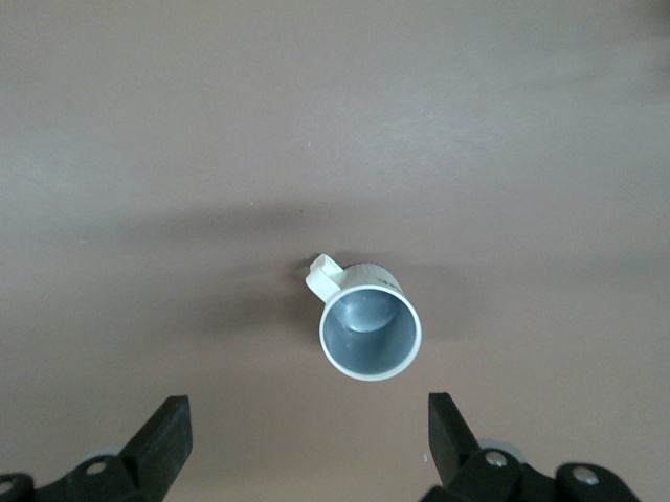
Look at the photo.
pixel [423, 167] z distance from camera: 37.9 cm
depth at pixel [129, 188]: 38.8 cm
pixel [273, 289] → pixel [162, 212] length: 13.1 cm
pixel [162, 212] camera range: 39.2 cm
